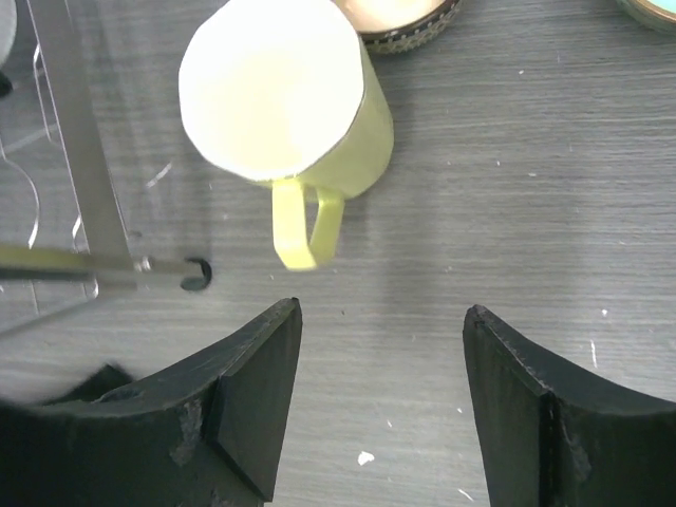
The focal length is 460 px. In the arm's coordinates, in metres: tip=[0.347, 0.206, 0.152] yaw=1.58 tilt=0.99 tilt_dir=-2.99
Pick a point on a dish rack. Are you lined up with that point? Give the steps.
Dish rack: pixel (38, 256)
Going straight down, the gripper lands at: (432, 309)
Error right in the picture ≈ -0.151 m
Error up in the picture ≈ 0.024 m
Picture right, in the arm's axes = (cos(yaw), sin(yaw)) = (cos(1.58), sin(1.58)) = (-0.009, 1.000)
Picture up, in the arm's axes = (-sin(yaw), cos(yaw)) = (-1.000, -0.009)
Move = error right × picture right + error up × picture up = -0.151 × (-0.009, 1.000) + 0.024 × (-1.000, -0.009) = (-0.023, -0.151) m
Goal = tip + move = (0.347, 0.206) + (-0.023, -0.151) = (0.324, 0.055) m
Length of the move = √((-0.023)² + (-0.151)²) = 0.153 m
Lined up (within 0.02 m)? 0.153 ≥ 0.02, so no
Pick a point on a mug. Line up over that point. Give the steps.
Mug: pixel (284, 108)
Going straight down, the gripper lands at: (432, 309)
Error right in the picture ≈ -0.047 m
Error up in the picture ≈ 0.085 m
Picture right, in the arm's axes = (cos(yaw), sin(yaw)) = (cos(1.58), sin(1.58)) = (-0.009, 1.000)
Picture up, in the arm's axes = (-sin(yaw), cos(yaw)) = (-1.000, -0.009)
Move = error right × picture right + error up × picture up = -0.047 × (-0.009, 1.000) + 0.085 × (-1.000, -0.009) = (-0.085, -0.048) m
Goal = tip + move = (0.347, 0.206) + (-0.085, -0.048) = (0.262, 0.158) m
Length of the move = √((-0.085)² + (-0.048)²) = 0.098 m
Lined up before the move (within 0.02 m)? 0.098 ≥ 0.02, so no
